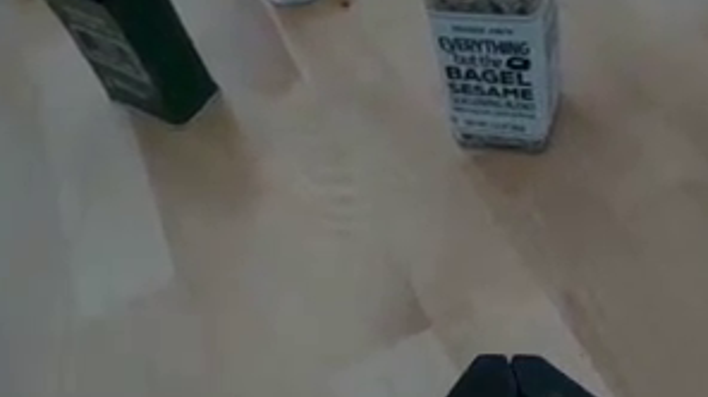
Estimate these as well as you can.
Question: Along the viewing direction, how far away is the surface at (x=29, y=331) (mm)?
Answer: 340 mm.

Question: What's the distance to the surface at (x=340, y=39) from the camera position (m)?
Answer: 0.41 m.

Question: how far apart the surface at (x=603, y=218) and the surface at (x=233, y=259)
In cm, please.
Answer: 16 cm.

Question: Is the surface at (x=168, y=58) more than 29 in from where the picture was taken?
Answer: Nope.

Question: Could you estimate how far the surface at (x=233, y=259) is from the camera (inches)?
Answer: 13 in.

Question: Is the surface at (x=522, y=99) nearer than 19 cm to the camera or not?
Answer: Nope.

